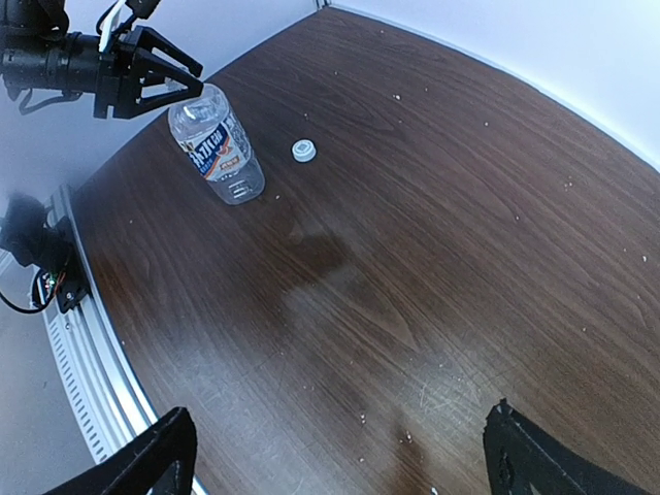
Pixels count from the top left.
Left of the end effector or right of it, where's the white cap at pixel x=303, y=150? left
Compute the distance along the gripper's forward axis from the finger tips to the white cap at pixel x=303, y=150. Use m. roughly 0.413 m
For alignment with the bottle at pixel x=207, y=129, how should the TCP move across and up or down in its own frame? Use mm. 134 mm left, 64 mm up
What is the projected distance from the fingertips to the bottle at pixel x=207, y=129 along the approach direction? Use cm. roughly 28.8 cm
